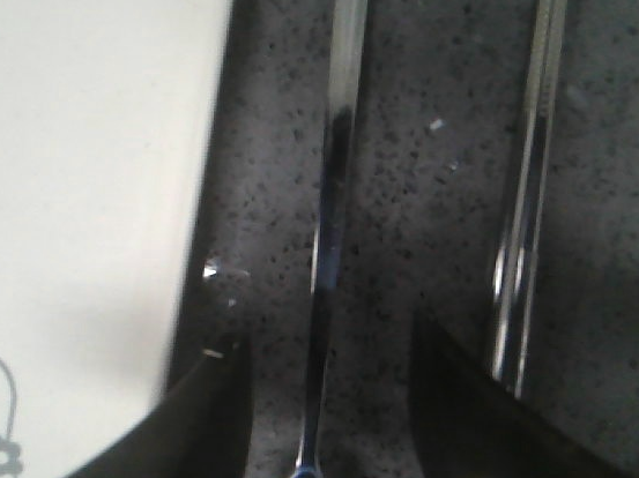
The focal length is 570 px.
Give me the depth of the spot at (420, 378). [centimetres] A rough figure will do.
Somewhere near 11 centimetres.

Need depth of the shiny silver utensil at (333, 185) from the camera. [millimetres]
149 millimetres from the camera.

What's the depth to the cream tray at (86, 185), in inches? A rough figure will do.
I'd estimate 6 inches.

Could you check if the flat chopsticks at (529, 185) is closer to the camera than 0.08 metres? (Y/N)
N

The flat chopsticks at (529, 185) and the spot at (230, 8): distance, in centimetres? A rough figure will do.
Roughly 9 centimetres.

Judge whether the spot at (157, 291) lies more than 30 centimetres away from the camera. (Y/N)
N

